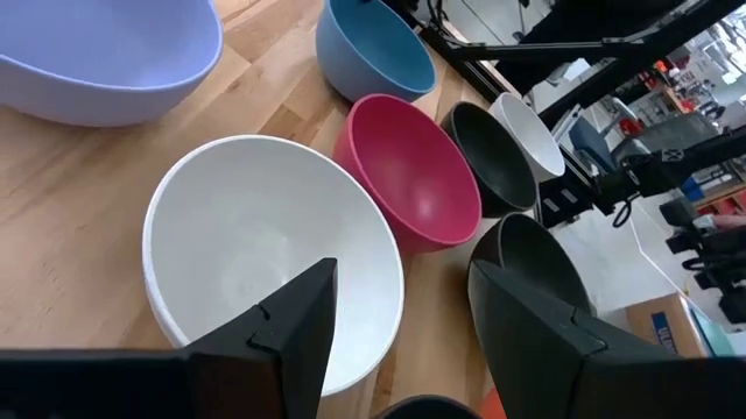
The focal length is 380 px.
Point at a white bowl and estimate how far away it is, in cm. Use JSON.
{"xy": [260, 210], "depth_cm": 26.0}
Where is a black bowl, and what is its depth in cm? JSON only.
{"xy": [506, 182], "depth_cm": 50.3}
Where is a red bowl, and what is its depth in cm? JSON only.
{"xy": [398, 153], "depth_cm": 39.9}
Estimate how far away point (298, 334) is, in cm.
7.0
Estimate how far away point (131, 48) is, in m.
0.274
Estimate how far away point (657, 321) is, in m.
2.968
